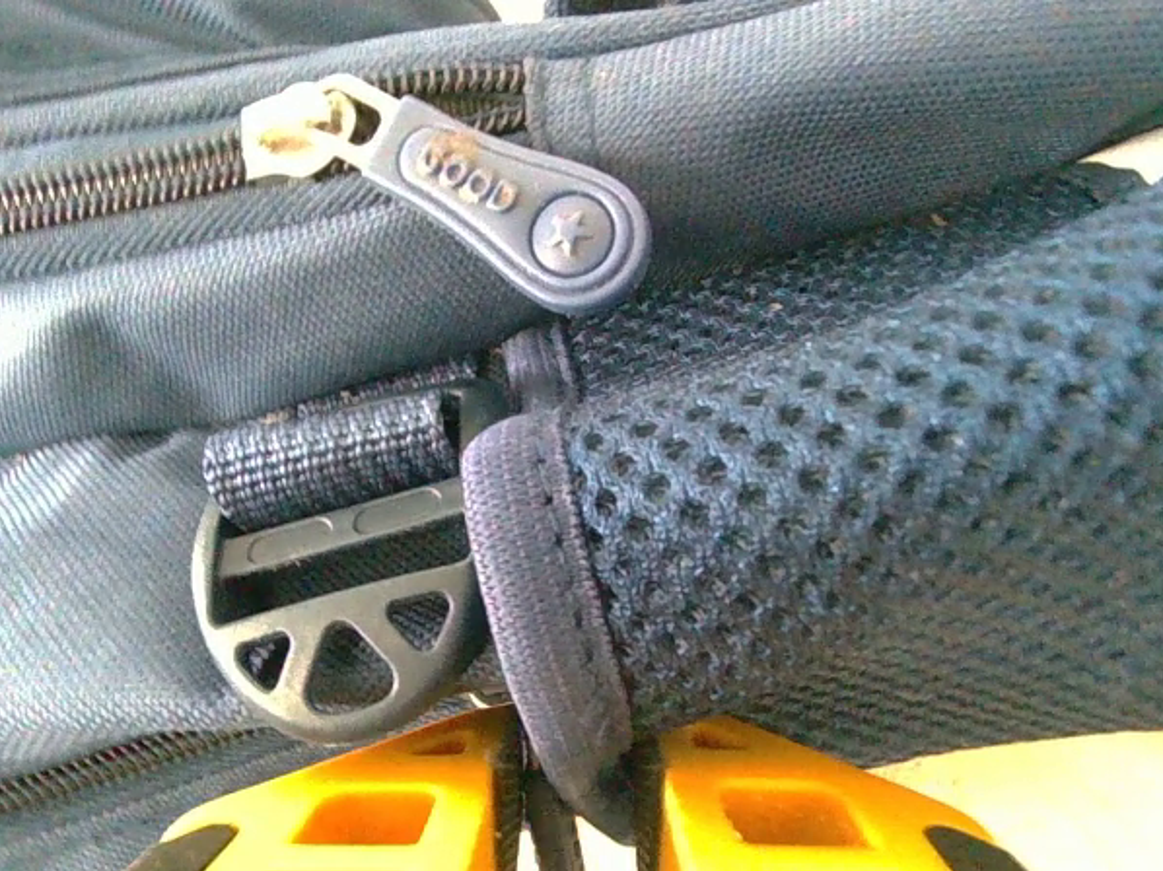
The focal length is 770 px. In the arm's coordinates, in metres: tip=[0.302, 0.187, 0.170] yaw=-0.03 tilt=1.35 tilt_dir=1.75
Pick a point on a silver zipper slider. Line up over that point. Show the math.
Silver zipper slider: at (555, 224)
Going straight down, the gripper lands at: (580, 738)
Error right in the picture ≈ 0.027 m, after correcting for the viewing angle (in raw pixels, the point is left of the landing spot)
Error up in the picture ≈ 0.049 m
Picture right, in the arm's axes = (cos(yaw), sin(yaw)) = (cos(-0.03), sin(-0.03)) = (1.000, -0.030)
Picture up, in the arm's axes = (-sin(yaw), cos(yaw)) = (0.030, 1.000)
Move = error right * picture right + error up * picture up = 0.027 * (1.000, -0.030) + 0.049 * (0.030, 1.000) = (0.028, 0.048) m
Target = tip + move = (0.302, 0.187) + (0.028, 0.048) = (0.330, 0.235) m
Length of the move = sqrt(0.028^2 + 0.048^2) = 0.056 m
Lined up already (within 0.02 m)? 0.056 >= 0.02, so no
